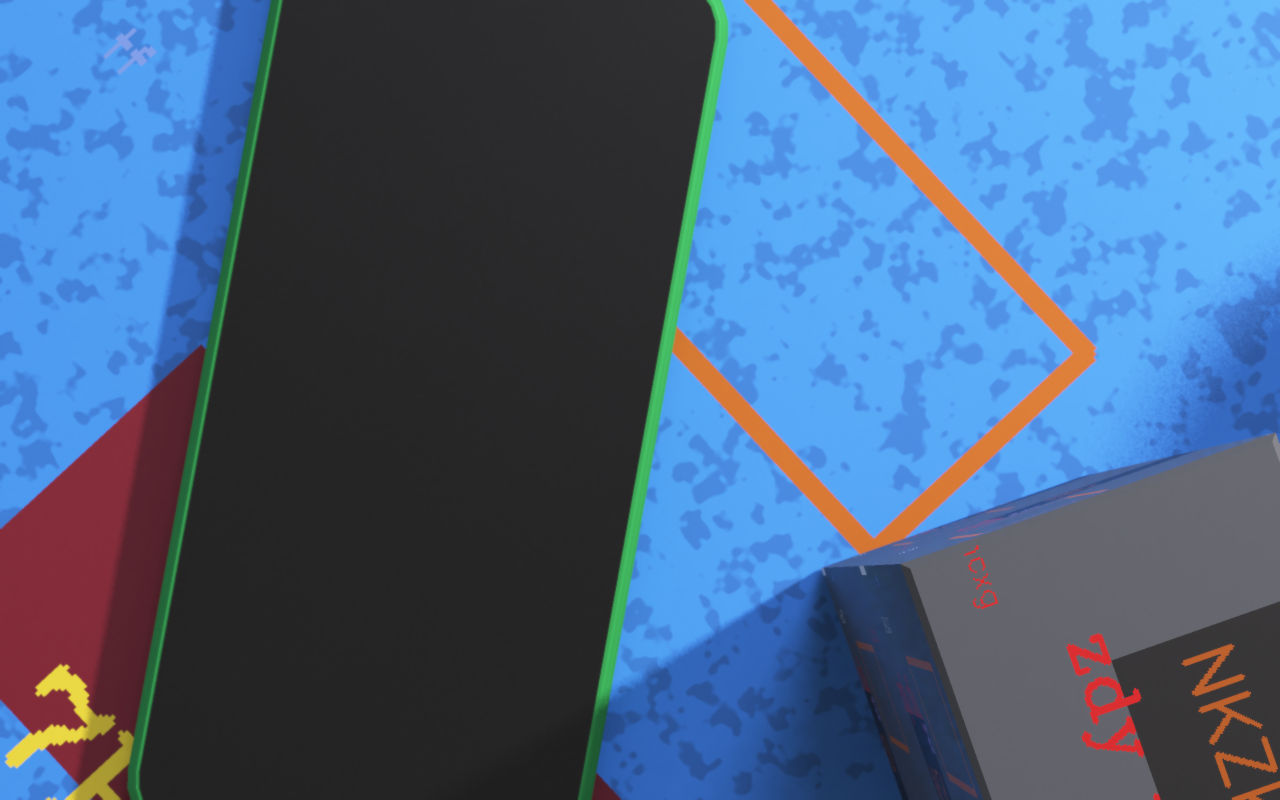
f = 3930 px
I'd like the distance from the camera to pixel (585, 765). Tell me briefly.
Roughly 59.8 cm from the viewpoint.
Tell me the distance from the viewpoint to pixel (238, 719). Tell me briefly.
About 59.8 cm.
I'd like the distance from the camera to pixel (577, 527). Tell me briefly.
Somewhere near 59.9 cm.
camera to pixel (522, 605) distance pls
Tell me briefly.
The depth is 59.9 cm.
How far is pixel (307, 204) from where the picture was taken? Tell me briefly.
About 60.1 cm.
